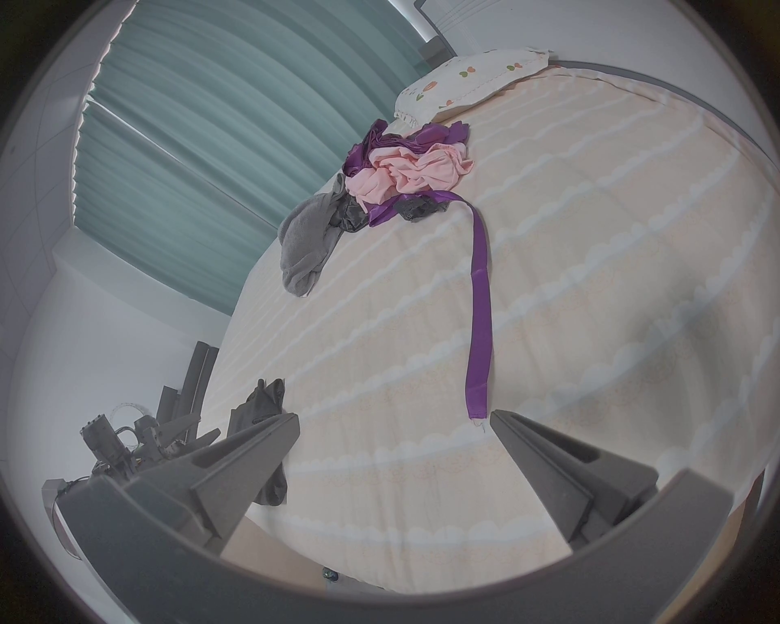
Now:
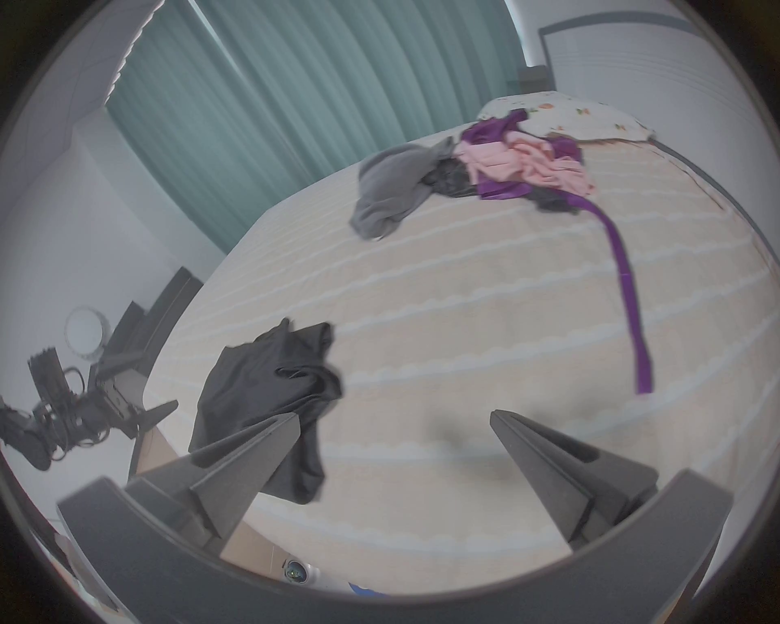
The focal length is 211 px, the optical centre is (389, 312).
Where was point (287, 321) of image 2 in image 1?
[261, 381]
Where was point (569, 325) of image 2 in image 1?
[410, 352]
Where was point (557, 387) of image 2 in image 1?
[394, 414]
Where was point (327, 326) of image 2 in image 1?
[279, 381]
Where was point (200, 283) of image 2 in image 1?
[217, 350]
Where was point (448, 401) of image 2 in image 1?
[333, 429]
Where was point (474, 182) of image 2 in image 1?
[365, 210]
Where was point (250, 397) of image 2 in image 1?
hidden
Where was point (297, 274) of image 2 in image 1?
[266, 338]
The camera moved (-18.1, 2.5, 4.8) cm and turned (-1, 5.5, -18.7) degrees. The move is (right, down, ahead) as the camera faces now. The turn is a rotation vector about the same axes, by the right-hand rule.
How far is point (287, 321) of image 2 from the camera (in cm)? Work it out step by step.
Same point in image 1: (261, 381)
Lens distortion: too large to triangulate
Depth by eye ≈ 32.3 cm
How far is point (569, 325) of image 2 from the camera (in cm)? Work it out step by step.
Same point in image 1: (410, 352)
Lens distortion: too large to triangulate
Depth by eye ≈ 16.2 cm
